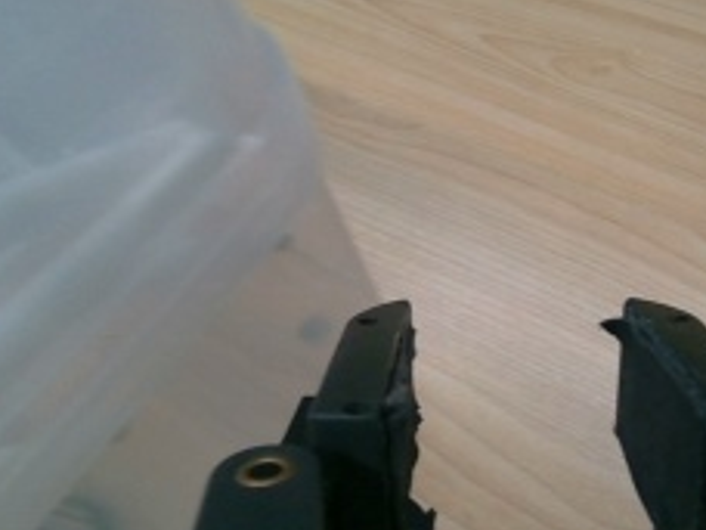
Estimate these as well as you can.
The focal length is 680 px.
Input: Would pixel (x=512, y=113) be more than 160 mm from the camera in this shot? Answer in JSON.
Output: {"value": true}
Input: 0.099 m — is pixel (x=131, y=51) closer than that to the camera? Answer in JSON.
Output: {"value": false}
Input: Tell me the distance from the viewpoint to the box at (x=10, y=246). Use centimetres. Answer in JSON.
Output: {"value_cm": 13.5}
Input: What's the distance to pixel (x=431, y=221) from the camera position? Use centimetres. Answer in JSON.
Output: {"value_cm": 27.4}
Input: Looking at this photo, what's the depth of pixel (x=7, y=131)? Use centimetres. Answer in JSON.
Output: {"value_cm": 13.3}
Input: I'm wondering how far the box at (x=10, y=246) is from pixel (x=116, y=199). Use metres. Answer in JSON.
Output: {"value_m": 0.020}
